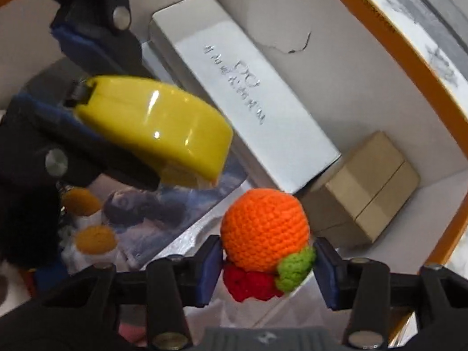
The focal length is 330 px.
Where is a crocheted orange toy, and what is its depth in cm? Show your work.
Position in the image: (265, 227)
Opposite edges: (264, 188), (270, 298)
Apparent span = √((270 - 264)² + (298 - 188)²) = 110 px
Real span ≈ 4.3 cm
Distance from the camera = focal length × real span / apparent span = 330 × 4.3 / 110 = 12.9 cm
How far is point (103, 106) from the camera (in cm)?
7.1
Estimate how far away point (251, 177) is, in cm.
20.5
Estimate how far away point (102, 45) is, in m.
0.081
